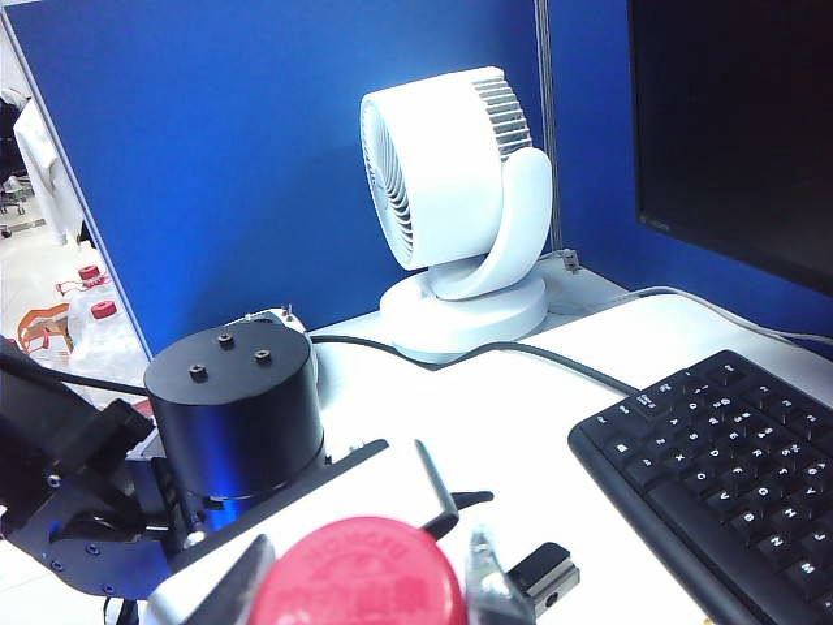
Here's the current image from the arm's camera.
Identify whether the keyboard at 712,461 is left or right of the gripper in the image. Answer in JSON.
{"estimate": "right"}
Tell me the distance from the camera to the keyboard at 712,461. In millimetres, please. Answer in JSON.
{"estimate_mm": 378}
